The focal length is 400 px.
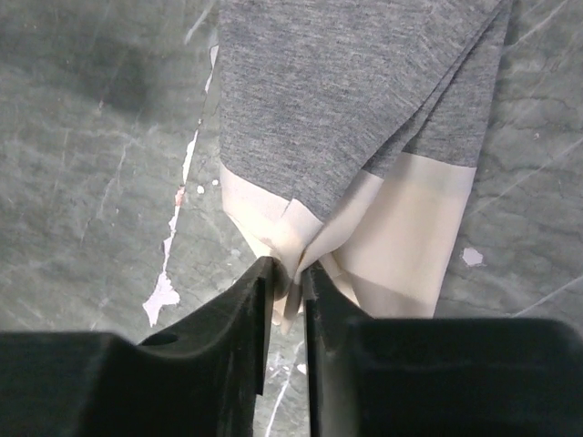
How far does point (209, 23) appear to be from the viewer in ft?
0.474

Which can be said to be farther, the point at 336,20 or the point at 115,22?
the point at 115,22

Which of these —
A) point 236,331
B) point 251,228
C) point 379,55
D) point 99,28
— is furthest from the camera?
point 99,28

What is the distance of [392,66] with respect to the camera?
118 millimetres

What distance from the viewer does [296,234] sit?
132mm

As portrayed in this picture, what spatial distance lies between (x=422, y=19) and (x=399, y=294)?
0.301 ft

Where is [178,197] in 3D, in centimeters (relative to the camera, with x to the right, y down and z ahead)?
(-5.0, -1.0, 17.9)

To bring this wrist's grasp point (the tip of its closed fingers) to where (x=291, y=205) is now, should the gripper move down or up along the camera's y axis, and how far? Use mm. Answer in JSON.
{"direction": "up", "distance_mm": 22}

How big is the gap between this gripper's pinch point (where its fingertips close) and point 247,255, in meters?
0.032

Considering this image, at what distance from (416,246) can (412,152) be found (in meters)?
0.033

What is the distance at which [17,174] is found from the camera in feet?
0.703

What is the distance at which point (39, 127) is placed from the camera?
7.71 inches

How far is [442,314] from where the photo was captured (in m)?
0.151

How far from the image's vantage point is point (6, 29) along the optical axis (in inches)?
7.15

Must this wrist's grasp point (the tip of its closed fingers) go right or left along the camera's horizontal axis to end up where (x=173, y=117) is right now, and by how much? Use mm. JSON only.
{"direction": "left", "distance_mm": 48}

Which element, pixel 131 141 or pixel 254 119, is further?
pixel 131 141

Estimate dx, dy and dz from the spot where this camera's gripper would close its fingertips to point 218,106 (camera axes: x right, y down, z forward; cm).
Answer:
(-2.8, -6.2, 0.6)

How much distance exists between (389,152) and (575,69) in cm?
5.6

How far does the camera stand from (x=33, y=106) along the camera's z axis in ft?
0.631

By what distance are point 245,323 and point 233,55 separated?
9.0 cm

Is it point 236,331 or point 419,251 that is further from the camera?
point 419,251

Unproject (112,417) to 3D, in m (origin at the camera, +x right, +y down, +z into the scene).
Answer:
(-0.015, 0.017, 0.033)

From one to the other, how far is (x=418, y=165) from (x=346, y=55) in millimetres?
41

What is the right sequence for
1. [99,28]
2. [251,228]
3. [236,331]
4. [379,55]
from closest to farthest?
[236,331] → [379,55] → [251,228] → [99,28]

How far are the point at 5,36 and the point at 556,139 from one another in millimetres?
229

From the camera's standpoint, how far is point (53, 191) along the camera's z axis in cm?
20.9

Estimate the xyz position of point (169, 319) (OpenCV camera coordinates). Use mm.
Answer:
(-64, 53, 210)
